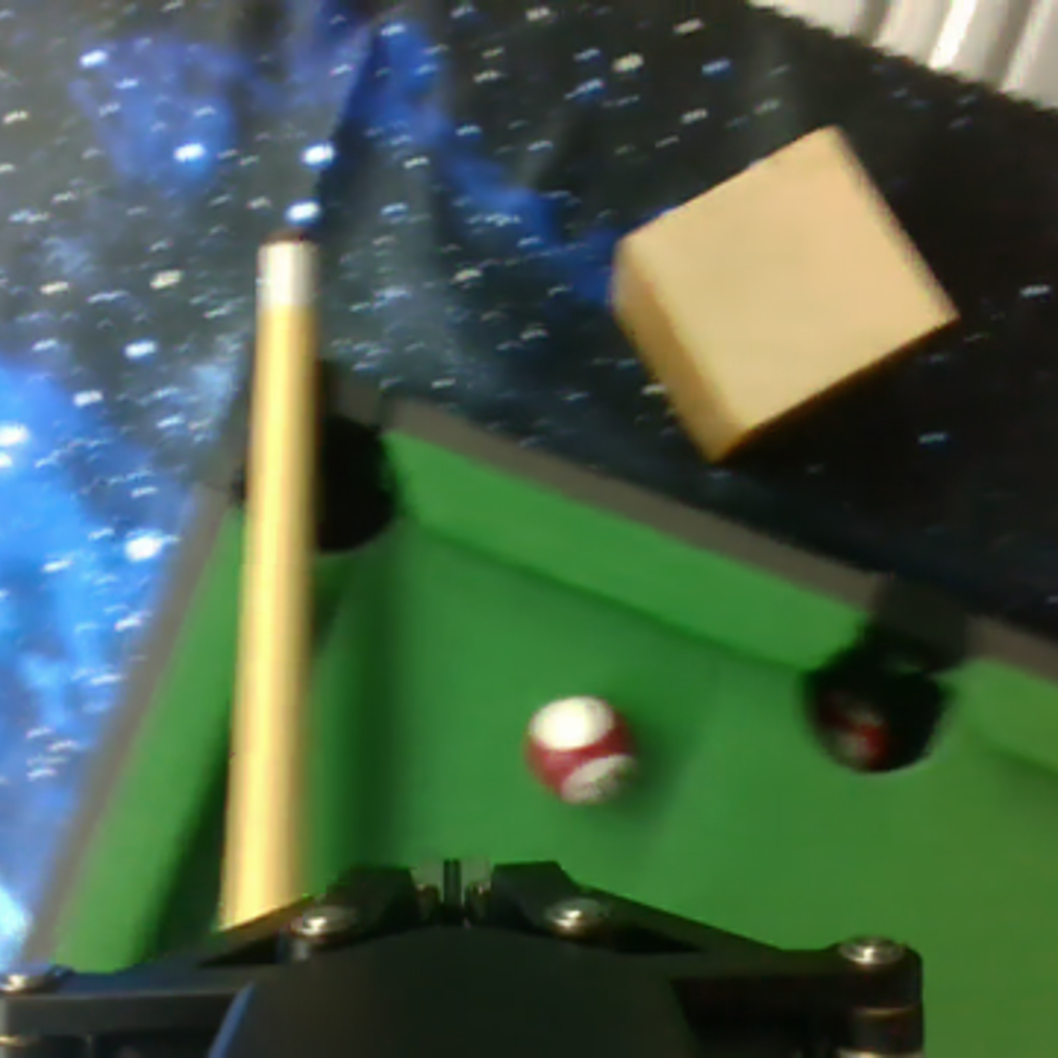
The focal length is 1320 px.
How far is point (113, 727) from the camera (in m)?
0.314
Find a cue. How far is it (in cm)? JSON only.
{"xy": [268, 792], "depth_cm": 29.5}
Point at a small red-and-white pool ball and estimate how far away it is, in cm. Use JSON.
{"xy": [580, 750], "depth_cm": 30.1}
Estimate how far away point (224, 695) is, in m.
0.313
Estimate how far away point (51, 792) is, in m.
0.379
